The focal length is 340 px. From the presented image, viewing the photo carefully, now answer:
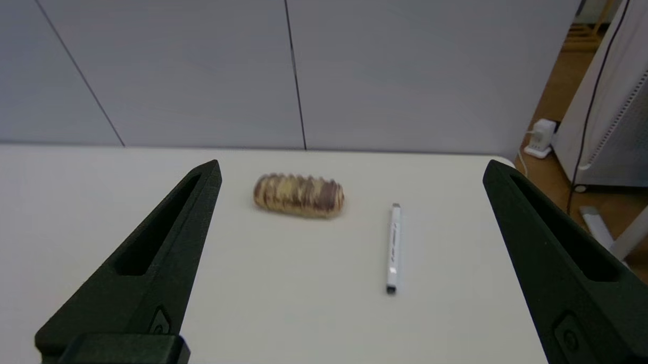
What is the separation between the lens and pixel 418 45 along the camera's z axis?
20.97 inches

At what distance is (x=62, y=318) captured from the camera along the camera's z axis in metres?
0.065

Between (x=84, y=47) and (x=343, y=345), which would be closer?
(x=343, y=345)

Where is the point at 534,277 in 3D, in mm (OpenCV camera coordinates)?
(57, 26, 93)

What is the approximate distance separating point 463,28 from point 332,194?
31.5 cm

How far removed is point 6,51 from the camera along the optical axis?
2.053 feet

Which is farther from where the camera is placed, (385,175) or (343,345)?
(385,175)

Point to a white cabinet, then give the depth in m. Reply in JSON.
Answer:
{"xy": [616, 99], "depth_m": 1.290}

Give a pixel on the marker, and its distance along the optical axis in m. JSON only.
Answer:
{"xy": [392, 247], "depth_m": 0.522}

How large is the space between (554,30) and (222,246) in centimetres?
59.7

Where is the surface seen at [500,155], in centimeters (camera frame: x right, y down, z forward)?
(33.8, -5.1, 66.2)

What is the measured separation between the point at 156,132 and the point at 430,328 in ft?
2.099

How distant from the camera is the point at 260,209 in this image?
0.608 m

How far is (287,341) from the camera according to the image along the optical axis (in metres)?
0.436

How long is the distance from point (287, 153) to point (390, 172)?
21.7 cm

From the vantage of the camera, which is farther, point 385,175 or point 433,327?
point 385,175

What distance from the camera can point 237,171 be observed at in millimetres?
688

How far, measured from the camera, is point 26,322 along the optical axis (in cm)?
46.8

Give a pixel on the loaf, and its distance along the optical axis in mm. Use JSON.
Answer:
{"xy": [298, 194], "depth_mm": 561}

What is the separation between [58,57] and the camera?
62.2 centimetres
